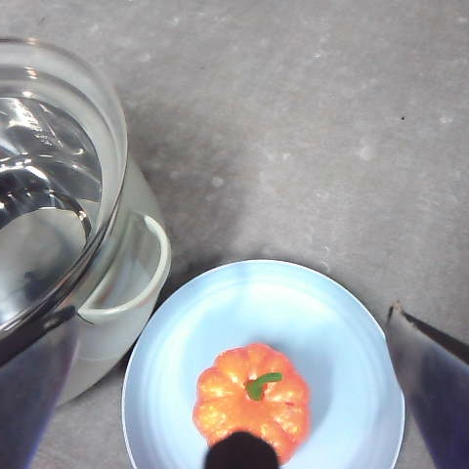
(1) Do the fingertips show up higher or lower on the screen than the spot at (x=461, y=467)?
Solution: The fingertips are higher in the 2D image.
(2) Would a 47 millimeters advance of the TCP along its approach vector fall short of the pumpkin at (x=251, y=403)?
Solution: yes
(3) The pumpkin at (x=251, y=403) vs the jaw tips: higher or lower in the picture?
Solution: The pumpkin at (x=251, y=403) is lower in the picture.
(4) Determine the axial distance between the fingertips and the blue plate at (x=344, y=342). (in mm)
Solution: Approx. 174 millimeters.
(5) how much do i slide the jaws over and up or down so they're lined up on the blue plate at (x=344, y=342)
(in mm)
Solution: You'd go 86 millimeters right and 131 millimeters down.
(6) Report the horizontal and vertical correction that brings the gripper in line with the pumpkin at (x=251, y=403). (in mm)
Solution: Shift 11 millimeters right and 131 millimeters down.
